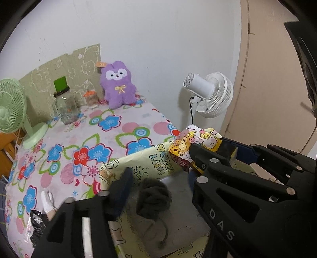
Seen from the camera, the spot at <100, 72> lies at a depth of forty-six centimetres.
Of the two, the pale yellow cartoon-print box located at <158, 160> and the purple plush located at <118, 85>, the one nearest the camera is the pale yellow cartoon-print box.
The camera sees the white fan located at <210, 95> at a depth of fifty-nine centimetres.
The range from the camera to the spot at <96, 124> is thirty-eight centimetres.
